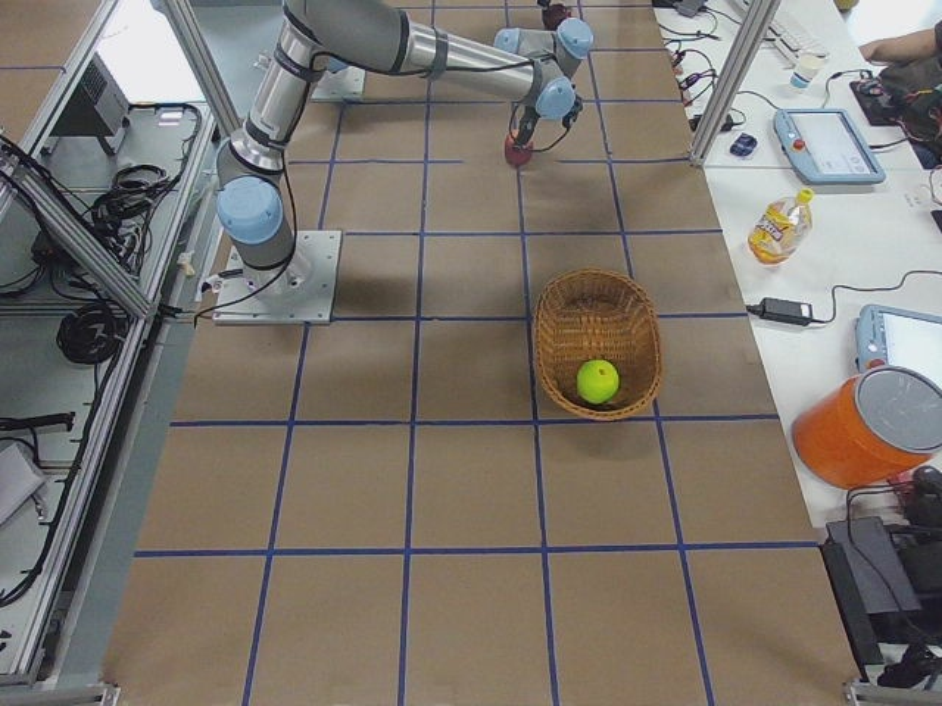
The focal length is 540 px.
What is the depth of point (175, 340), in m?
2.05
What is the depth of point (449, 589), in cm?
91.4
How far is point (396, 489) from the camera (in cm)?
100.0
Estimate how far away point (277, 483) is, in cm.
100.5
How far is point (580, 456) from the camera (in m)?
1.03
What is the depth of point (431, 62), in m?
0.88
